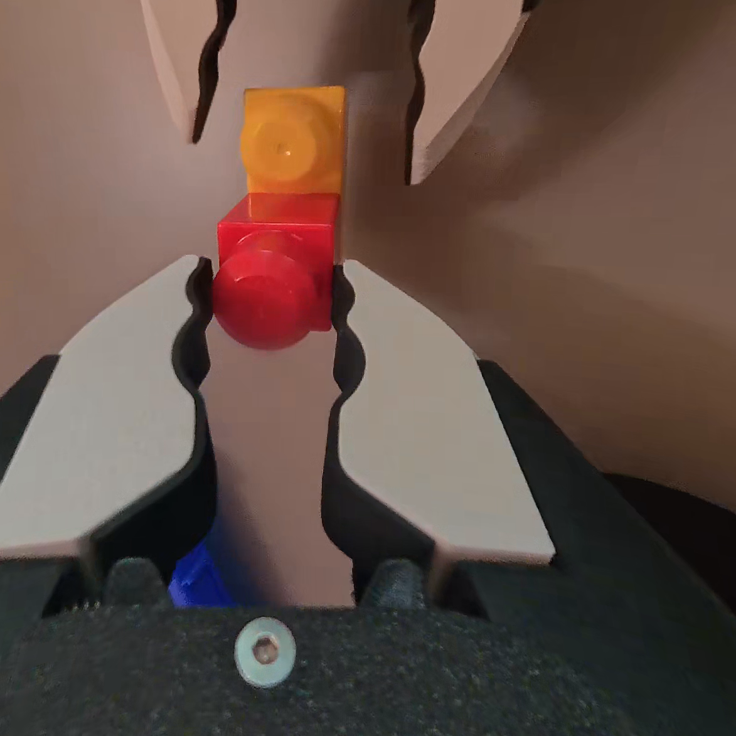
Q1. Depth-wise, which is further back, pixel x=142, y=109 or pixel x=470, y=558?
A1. pixel x=142, y=109

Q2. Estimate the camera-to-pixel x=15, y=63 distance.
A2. around 8.9 inches

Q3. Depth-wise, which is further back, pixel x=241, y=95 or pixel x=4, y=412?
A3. pixel x=241, y=95

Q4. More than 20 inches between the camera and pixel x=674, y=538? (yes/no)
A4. no

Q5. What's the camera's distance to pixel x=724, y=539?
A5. around 9.4 inches

